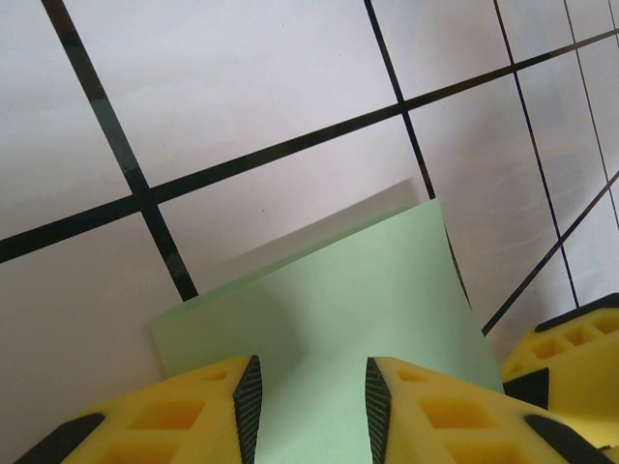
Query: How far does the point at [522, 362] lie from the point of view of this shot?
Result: Looks like 0.145 m.
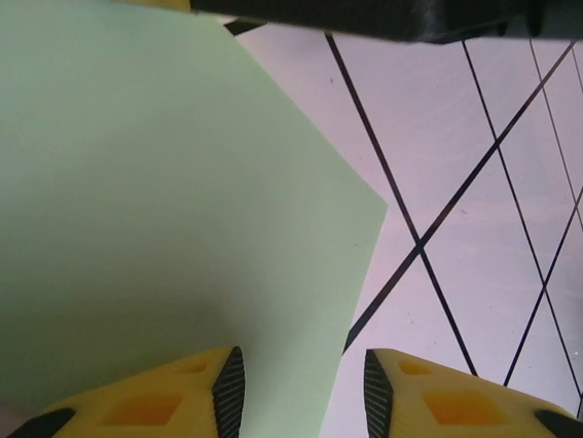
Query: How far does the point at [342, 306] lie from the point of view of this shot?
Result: Looks like 0.133 m.
